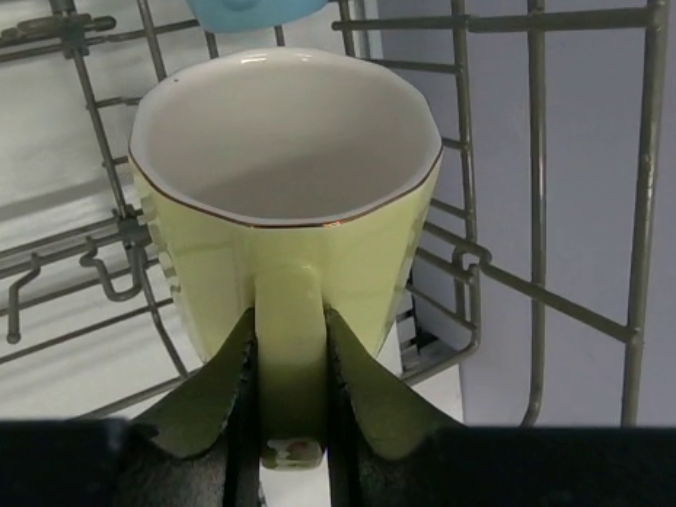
Distance of the pale yellow-green china mug at (283, 140) relative to pixel (621, 305), in mm? Roughly is fine. Reply in plain English.
Answer:
It comes to 237 mm.
Looking at this photo, what's the depth of the pale yellow-green china mug at (283, 140), in mm? Roughly is fine. Reply in plain English.
Answer:
187 mm.
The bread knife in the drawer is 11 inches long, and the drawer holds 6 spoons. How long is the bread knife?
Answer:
The bread knife is 11 inches long.
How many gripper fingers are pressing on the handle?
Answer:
Two gripper fingers are pressing on it.
Say which is nearer to the lens: pixel (40, 274) or pixel (292, 278). Reply in plain English.
Answer:
Pixel (292, 278) sits closer.
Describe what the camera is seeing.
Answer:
A pale yellow-green cup with a white inside and a dark rim line is held by its handle between the gripper's fingers. Behind it are grey wire racks, with white and pale lilac-grey surfaces beyond them. Part of a light blue object shows at the top edge.
In terms of depth, which comes first from the camera: pixel (322, 287) or pixel (497, 198)? Reply in plain English.
Answer:
It looks like pixel (322, 287) is nearer.
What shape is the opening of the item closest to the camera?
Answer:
It is roughly round, with slightly angular, faceted edges.
